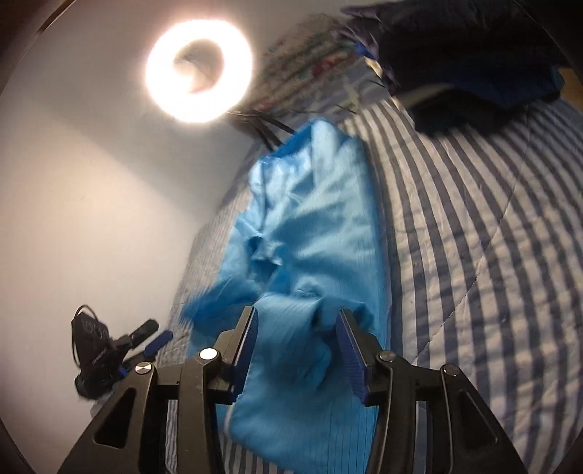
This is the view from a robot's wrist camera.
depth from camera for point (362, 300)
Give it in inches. Approx. 7.5 in.
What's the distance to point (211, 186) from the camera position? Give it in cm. Approx. 88.8 cm.
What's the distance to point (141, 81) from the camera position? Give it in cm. Approx. 69.0 cm.
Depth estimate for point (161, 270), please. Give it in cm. Approx. 66.1 cm.
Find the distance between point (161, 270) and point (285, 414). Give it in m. Approx. 0.660 m.
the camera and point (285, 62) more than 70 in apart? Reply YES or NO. NO.
